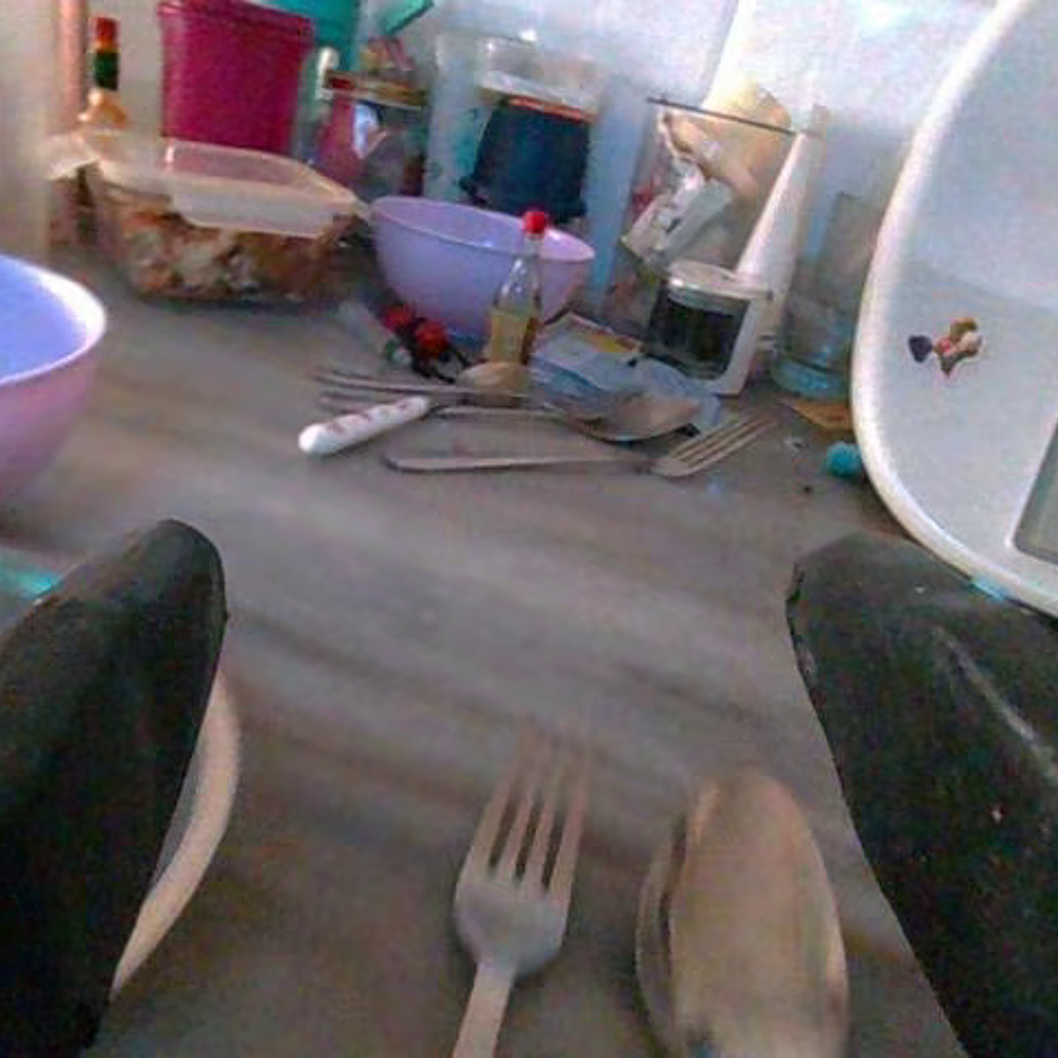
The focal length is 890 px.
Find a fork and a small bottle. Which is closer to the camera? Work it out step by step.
Fork: at (514, 882), depth ≈ 18.0 cm
Small bottle: at (514, 320), depth ≈ 46.2 cm
Comparison: 18.0 < 46.2
Closer: fork
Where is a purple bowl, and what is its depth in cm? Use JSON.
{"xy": [446, 252], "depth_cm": 48.3}
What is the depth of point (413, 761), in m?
0.21
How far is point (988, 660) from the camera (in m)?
0.07
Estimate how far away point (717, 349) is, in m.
0.52
